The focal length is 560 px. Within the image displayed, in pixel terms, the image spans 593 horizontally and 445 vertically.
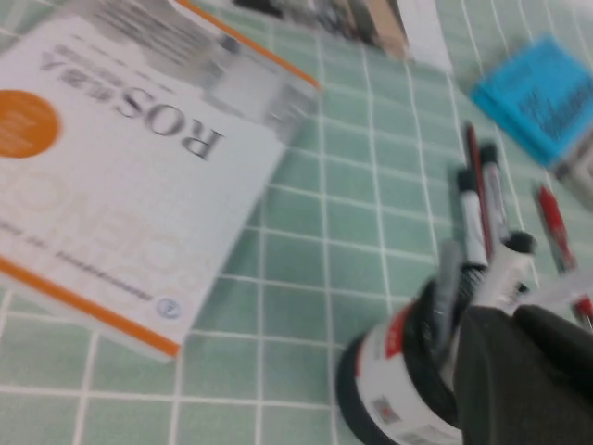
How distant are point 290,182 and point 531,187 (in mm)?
241

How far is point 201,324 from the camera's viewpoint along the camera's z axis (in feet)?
1.113

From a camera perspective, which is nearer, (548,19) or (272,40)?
(272,40)

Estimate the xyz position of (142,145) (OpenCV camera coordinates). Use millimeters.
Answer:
(-97, -55, 367)

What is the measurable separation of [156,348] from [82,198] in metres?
0.099

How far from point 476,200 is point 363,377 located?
0.729 ft

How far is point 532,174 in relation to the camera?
1.735 ft

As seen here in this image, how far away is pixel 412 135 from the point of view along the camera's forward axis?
0.499 m

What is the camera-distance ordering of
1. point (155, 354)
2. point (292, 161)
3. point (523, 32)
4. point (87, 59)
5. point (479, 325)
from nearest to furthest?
point (479, 325)
point (155, 354)
point (87, 59)
point (292, 161)
point (523, 32)

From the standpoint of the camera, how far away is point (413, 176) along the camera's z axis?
0.472 m

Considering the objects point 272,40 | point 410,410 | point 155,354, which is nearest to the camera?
point 410,410

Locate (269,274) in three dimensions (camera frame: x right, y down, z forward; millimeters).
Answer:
(-14, 30, 373)

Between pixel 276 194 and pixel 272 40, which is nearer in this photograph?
pixel 276 194

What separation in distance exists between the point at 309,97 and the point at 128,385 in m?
0.259

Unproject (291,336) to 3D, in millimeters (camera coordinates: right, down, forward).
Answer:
(0, 68, 357)

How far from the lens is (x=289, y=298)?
37.0 centimetres

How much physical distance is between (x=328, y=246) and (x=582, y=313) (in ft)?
0.724

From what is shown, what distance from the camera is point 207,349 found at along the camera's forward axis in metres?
0.333

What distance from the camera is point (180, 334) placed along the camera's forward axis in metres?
0.314

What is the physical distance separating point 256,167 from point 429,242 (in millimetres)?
151

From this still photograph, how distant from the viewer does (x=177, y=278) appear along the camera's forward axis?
330mm

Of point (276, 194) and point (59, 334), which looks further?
point (276, 194)

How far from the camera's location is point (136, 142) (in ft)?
1.201
